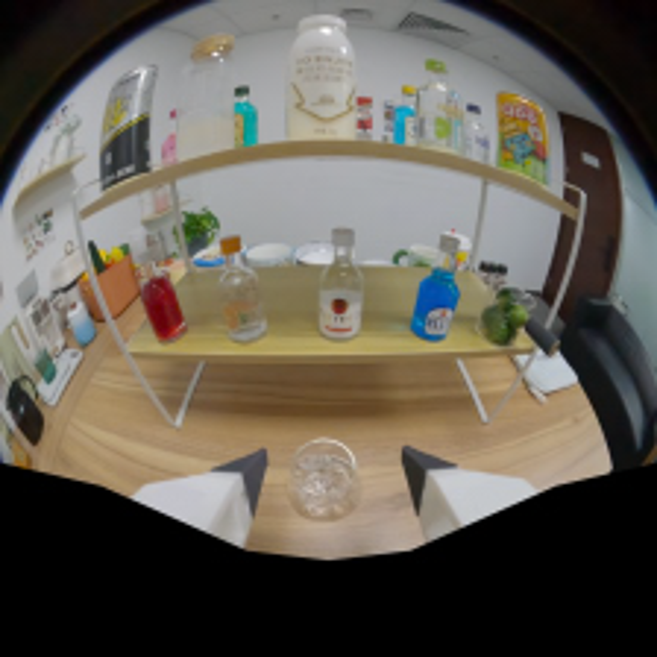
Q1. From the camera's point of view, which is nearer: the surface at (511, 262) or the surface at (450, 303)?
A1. The surface at (450, 303)

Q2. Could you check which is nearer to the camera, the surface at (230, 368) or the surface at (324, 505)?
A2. The surface at (324, 505)

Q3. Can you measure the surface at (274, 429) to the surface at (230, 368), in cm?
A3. 15.5cm

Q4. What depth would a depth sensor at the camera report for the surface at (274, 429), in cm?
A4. 33.5cm

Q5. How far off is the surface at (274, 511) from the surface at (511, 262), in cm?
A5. 284.8cm

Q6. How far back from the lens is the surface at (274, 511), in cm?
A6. 24.0cm

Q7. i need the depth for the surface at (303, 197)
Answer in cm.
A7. 177.7cm

